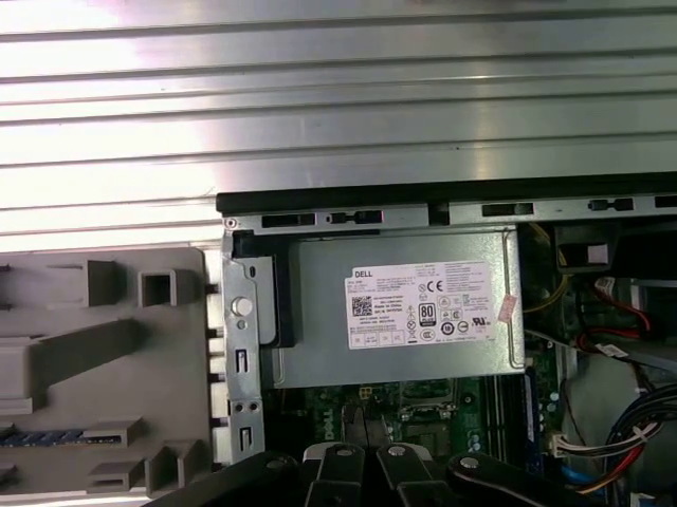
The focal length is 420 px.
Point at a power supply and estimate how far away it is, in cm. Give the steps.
Pixel: (402, 311)
Opposite edges: (387, 231), (396, 380)
Size in the image = sqrt((396 - 387)^2 + (380 - 231)^2) = 149 px
Actual size ≈ 7.8 cm
Distance from the camera = focal length * actual size / size in the image = 420 * 7.8 / 149 = 22.0 cm
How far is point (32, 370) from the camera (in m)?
0.23
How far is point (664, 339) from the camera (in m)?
0.28
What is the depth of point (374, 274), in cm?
22.1
